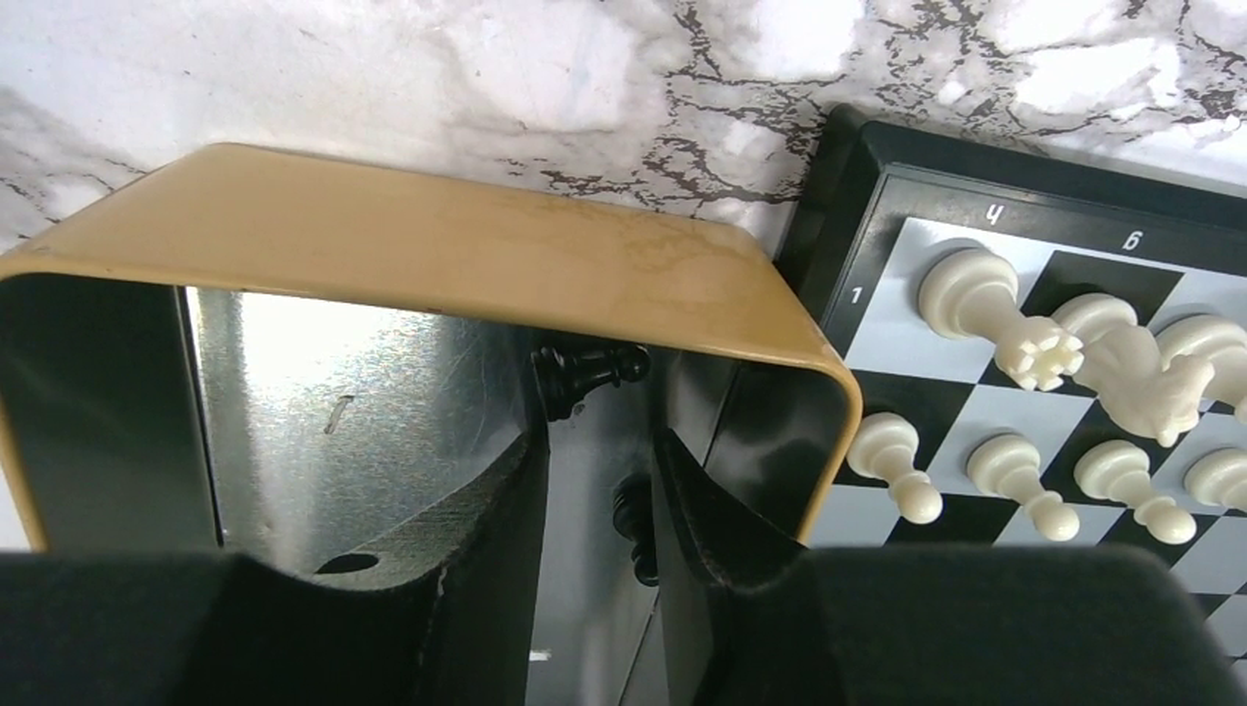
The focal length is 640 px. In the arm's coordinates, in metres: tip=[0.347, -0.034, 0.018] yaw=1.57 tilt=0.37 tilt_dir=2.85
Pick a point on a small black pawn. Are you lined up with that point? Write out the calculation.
Small black pawn: pixel (574, 374)
Going straight down, the gripper lands at: (597, 433)
Error right in the image: about -0.005 m
Error up in the image: about 0.019 m
Image right, in the arm's axes = (cos(yaw), sin(yaw)) = (cos(1.57), sin(1.57)) = (0.001, 1.000)
Image up, in the arm's axes = (-sin(yaw), cos(yaw)) = (-1.000, 0.001)
Move = error right * image right + error up * image up = -0.005 * (0.001, 1.000) + 0.019 * (-1.000, 0.001) = (-0.019, -0.005) m
New position = tip + move = (0.347, -0.034) + (-0.019, -0.005) = (0.328, -0.039) m
Length of the move = sqrt((-0.019)^2 + (-0.005)^2) = 0.01965 m
Lined up (within 0.02 m)? 0.01965 < 0.02, so yes
